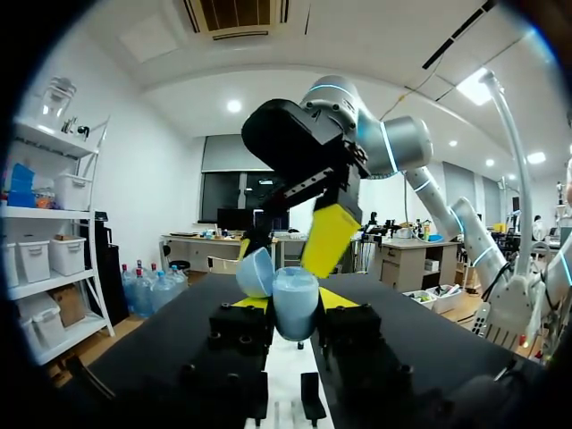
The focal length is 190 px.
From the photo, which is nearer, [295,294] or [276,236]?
[295,294]

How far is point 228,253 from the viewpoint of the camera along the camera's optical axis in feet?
9.138

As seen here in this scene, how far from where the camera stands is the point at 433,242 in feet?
5.634

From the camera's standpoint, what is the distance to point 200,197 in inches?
117.55

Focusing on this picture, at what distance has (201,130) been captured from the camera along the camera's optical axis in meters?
2.601

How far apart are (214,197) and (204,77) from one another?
208.0 cm

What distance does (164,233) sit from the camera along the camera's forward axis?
2.257 m

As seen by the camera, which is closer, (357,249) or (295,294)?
(295,294)

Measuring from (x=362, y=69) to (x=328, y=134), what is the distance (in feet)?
6.617

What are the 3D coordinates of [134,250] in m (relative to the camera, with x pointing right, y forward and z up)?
(-1.857, 1.568, -0.376)

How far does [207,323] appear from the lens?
32.7 cm

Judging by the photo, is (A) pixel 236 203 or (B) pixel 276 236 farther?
(A) pixel 236 203

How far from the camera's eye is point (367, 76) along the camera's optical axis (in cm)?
147.8

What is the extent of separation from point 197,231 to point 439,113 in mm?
4141

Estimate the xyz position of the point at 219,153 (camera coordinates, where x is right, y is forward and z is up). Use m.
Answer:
(-1.348, 3.040, 1.163)

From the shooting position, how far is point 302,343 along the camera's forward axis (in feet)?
0.865

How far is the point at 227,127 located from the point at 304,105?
116.60 inches

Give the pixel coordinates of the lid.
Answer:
[255,271]
